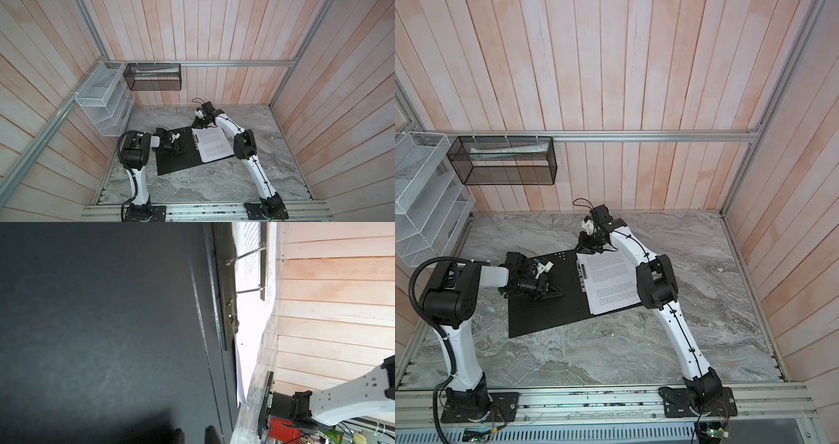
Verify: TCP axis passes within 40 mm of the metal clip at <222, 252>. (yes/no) no
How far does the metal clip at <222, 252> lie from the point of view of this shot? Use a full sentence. Along the camera's viewing axis, the metal clip at <222, 252> is 94 mm out.
